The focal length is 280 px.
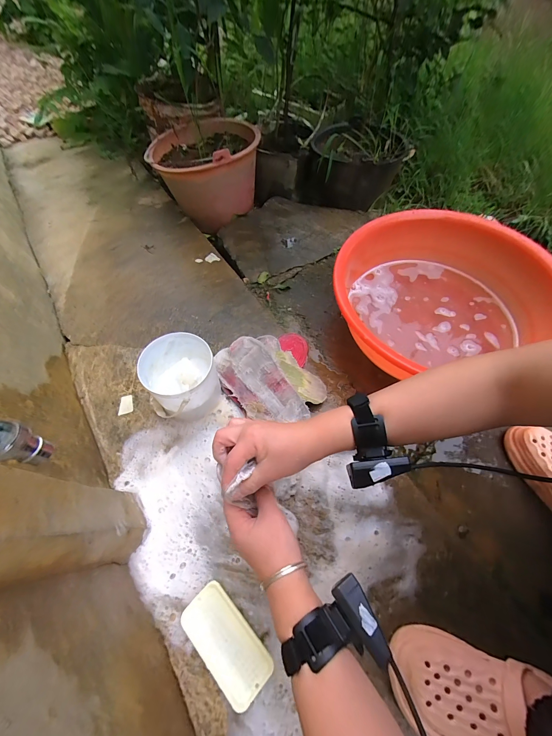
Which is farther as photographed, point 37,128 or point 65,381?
point 37,128

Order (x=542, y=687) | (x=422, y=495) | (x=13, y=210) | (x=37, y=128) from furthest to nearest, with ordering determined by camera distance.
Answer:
(x=37, y=128)
(x=13, y=210)
(x=422, y=495)
(x=542, y=687)

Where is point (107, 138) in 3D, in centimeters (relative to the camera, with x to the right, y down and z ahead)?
(-68.9, -94.0, 115.3)

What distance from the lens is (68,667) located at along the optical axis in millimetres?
244

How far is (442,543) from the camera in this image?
47.7cm

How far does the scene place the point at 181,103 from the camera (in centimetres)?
88.2

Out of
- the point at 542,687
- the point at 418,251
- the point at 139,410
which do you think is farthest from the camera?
the point at 418,251

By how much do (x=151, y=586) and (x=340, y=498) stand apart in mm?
326

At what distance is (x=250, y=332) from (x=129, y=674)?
1.905ft

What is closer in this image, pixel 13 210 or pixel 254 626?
pixel 254 626

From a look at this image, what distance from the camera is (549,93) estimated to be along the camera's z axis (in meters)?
1.22

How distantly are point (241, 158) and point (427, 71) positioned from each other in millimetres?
929

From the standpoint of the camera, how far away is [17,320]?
51.9cm

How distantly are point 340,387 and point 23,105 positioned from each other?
1955 mm

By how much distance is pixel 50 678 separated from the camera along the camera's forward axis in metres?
0.23

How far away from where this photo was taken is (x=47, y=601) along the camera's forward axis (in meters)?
0.26

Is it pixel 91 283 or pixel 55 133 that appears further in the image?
pixel 55 133

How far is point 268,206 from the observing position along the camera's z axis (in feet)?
3.19

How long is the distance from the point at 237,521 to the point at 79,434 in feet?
1.13

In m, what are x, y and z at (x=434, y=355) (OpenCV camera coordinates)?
(0.346, -0.027, 0.614)

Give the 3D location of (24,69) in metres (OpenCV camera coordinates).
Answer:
(-1.292, -1.537, 1.448)

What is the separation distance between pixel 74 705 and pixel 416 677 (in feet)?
1.26

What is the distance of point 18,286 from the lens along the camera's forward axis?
59.8cm
